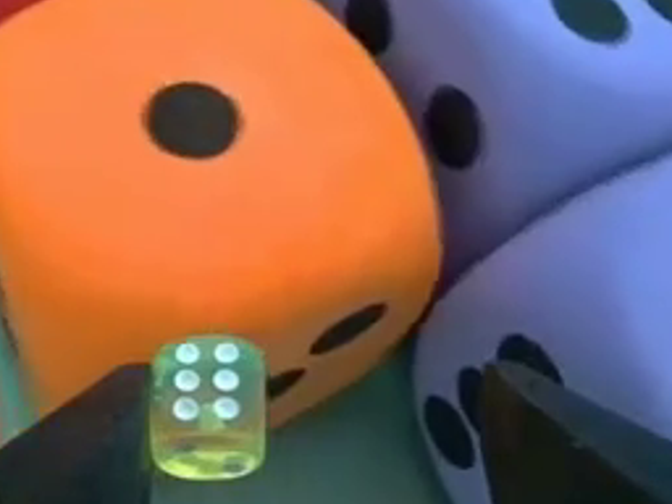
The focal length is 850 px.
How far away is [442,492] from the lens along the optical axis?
20.7cm

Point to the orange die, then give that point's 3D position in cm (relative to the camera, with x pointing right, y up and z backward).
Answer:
[174, 171], at (-2.8, 1.4, -14.5)

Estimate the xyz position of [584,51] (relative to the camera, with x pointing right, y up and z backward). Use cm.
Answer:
(4.7, 3.8, -17.2)

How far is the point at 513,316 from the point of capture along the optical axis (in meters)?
0.160

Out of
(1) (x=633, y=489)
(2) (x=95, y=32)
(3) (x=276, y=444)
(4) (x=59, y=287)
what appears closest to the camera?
(1) (x=633, y=489)

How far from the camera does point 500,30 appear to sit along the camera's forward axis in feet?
0.568

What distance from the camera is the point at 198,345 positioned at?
0.113m

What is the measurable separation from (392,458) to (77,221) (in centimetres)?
10.6

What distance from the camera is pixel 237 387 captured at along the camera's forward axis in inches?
4.39

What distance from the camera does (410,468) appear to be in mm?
208

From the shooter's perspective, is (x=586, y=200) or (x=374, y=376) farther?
(x=374, y=376)

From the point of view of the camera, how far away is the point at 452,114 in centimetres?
17.8

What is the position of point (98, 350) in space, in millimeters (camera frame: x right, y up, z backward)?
(-38, -16, -136)

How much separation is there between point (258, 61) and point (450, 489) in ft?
0.341

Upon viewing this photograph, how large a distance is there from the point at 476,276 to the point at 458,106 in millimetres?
34

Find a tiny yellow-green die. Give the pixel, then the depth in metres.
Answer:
[208, 410], 0.108 metres

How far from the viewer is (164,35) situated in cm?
16.1

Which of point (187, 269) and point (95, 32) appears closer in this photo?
point (187, 269)

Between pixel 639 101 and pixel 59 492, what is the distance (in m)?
0.139
